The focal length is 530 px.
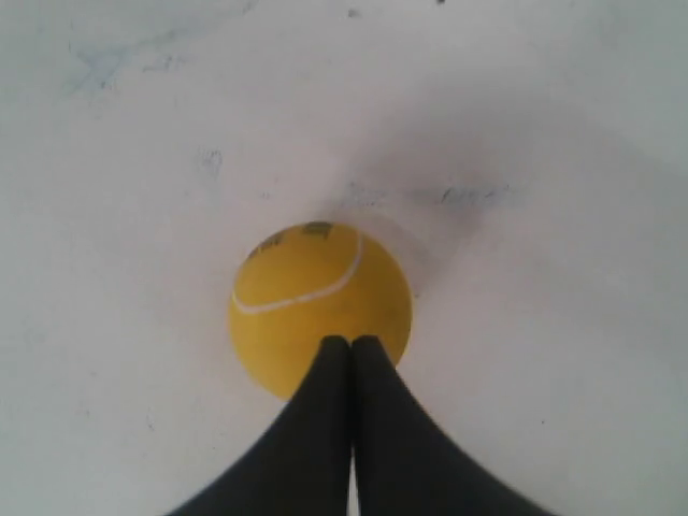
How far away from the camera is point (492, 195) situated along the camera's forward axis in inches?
8.71

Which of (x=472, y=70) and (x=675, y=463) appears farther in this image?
(x=472, y=70)

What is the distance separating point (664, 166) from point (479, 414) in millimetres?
135

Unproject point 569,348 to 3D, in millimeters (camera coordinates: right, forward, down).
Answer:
(87, 205, 44)

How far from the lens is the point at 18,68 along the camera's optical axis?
223 mm

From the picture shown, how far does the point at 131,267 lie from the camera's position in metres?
0.201

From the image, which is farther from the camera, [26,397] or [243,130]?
[243,130]

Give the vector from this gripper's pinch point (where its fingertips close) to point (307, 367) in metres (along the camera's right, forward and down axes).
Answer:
(-0.011, 0.030, 0.006)

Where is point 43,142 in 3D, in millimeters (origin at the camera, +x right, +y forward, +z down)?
(-119, 214, -37)

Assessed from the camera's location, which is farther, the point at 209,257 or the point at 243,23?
the point at 243,23

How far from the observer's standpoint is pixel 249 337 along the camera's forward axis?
0.506 ft

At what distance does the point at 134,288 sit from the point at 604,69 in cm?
22.4

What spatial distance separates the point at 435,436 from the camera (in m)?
0.076

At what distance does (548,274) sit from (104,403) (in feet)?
0.567

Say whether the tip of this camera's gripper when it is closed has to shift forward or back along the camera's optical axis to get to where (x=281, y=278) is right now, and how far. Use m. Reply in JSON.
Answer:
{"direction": "forward", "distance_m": 0.032}

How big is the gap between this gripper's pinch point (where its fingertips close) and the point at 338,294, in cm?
3.4

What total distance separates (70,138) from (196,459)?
0.440 ft

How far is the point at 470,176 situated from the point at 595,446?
11.2 cm

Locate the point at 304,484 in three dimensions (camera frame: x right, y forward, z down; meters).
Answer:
(-0.005, 0.065, 0.030)

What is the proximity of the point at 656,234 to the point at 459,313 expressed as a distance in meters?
0.091

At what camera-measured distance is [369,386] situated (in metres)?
0.092

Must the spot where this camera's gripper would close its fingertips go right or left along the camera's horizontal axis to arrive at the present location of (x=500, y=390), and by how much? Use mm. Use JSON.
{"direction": "right", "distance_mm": 57}

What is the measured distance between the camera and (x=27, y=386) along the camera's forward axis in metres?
0.186

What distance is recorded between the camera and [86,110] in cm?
21.9

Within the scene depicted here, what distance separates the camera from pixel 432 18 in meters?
0.247
